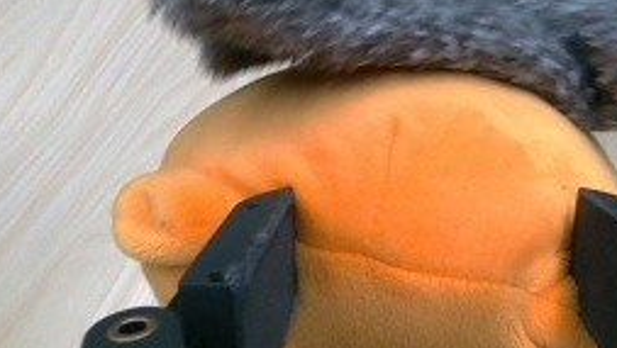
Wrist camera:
> Which object has the greater depth, the orange plush ball seen at (432, 181) or the point at (128, 3)?
point at (128, 3)
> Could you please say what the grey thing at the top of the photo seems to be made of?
Fluffy faux fur
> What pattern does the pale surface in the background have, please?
Wood grain
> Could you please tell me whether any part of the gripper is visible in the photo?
Yes, it is.
> Find the distance between the point at (398, 132) and the camera. (in centimeters) Just the number.
9.2
